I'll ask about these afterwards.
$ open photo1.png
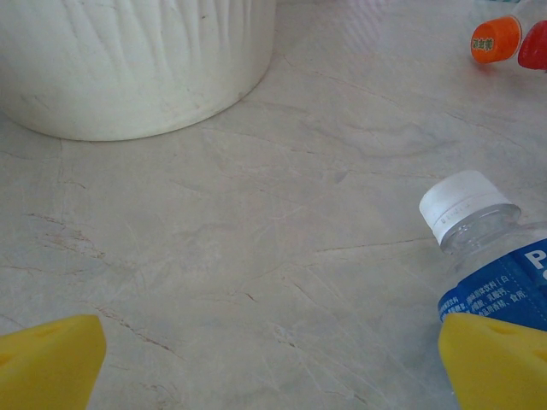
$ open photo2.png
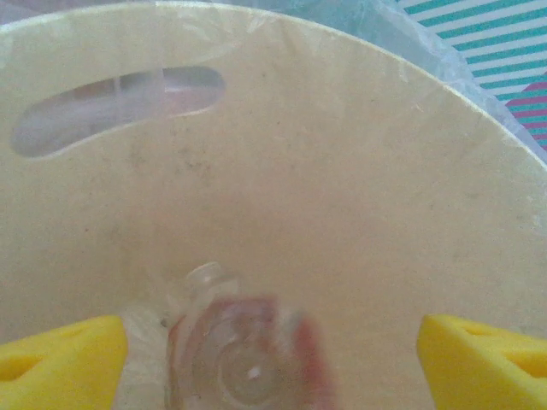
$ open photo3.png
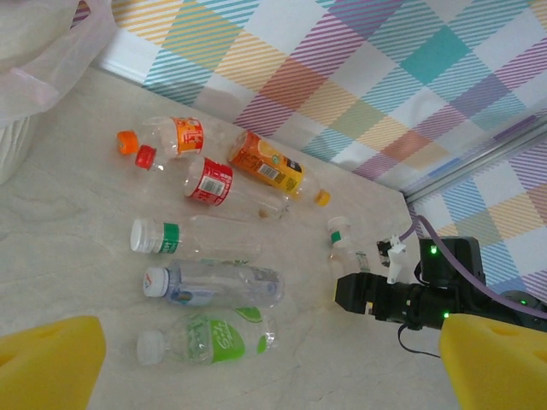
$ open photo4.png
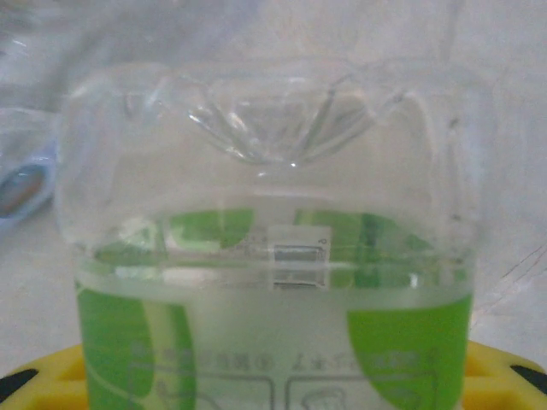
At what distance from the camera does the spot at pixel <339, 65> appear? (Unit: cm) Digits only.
14

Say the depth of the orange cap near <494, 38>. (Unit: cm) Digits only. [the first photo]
24

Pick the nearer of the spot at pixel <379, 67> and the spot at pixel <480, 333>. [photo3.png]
spot at pixel <480, 333>

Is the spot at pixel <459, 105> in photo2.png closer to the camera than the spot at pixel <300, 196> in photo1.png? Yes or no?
Yes

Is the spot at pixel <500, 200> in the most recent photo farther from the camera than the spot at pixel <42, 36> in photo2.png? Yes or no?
Yes

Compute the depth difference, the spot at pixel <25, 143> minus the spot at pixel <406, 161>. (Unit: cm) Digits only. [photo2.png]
-5

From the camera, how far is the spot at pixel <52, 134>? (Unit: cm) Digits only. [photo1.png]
21

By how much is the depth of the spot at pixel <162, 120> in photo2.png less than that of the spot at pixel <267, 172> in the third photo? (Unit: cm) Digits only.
41

